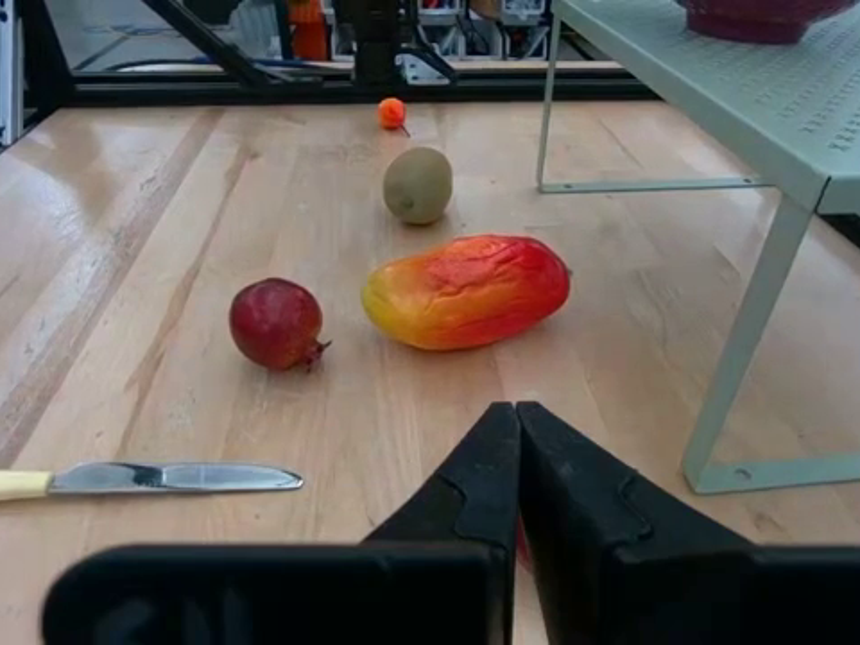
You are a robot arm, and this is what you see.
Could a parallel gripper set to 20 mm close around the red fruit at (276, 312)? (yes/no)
no

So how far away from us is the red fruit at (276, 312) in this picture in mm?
301 mm

